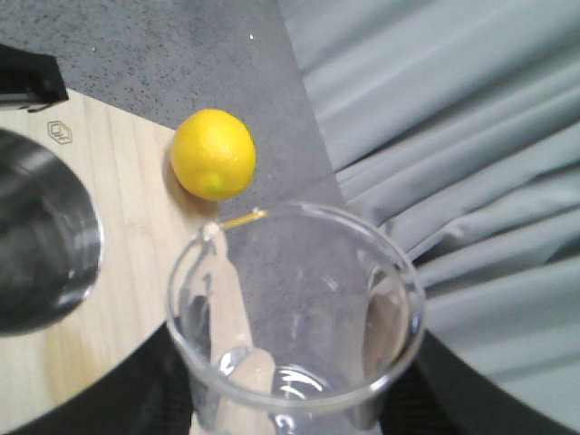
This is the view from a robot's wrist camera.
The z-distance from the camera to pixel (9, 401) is 0.203 m.
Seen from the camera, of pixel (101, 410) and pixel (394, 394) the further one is pixel (394, 394).
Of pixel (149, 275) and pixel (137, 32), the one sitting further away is pixel (137, 32).
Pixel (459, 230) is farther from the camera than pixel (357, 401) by 0.489 m.
